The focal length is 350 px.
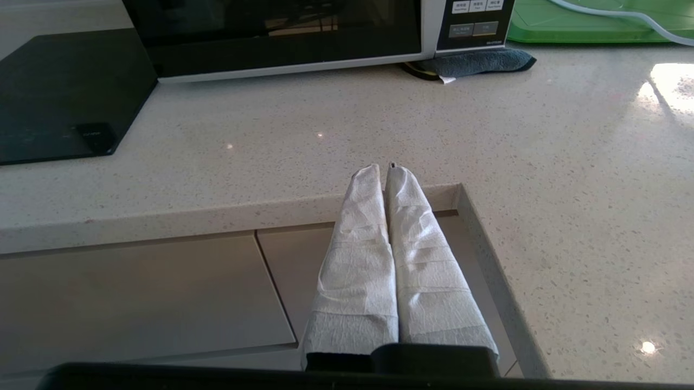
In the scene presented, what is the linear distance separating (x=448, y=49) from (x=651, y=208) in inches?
12.27

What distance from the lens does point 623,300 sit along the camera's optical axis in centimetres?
25.1

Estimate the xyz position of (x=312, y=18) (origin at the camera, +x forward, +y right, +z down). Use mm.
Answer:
(444, -49, -228)

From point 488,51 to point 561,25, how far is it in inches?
6.17

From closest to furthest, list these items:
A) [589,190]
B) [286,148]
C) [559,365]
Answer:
[559,365] < [589,190] < [286,148]

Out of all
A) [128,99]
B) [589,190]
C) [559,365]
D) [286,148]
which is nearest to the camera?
[559,365]

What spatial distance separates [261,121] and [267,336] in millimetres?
352

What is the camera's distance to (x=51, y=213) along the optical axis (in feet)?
1.151

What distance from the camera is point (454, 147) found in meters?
0.379

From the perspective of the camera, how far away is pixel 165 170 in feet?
1.272

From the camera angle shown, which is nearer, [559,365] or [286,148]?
[559,365]

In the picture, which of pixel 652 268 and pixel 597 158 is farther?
pixel 597 158

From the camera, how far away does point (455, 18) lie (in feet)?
1.492

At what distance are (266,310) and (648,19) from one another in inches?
28.81

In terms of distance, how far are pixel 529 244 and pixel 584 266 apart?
0.138ft

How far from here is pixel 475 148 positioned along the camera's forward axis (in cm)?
37.7

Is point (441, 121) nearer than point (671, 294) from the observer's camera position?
No

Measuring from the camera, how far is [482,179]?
34.4cm

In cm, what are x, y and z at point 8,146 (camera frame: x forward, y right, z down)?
(42.9, -42.8, -6.1)

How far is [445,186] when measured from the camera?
1.132ft

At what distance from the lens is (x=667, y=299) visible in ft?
0.817

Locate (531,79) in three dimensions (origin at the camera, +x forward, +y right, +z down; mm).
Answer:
(471, 249, -158)

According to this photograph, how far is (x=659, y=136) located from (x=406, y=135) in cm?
27.6
